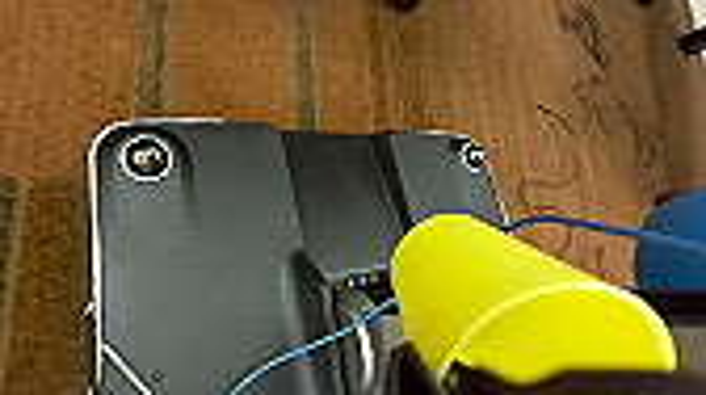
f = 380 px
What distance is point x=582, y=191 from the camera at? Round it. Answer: 57 inches.
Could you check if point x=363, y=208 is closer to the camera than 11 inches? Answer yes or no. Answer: No.
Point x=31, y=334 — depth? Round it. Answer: 22 inches.
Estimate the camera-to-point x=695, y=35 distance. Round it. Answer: 93 inches.
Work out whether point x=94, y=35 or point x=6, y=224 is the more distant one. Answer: Point x=94, y=35.
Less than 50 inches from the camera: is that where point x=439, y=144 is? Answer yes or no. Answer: Yes.
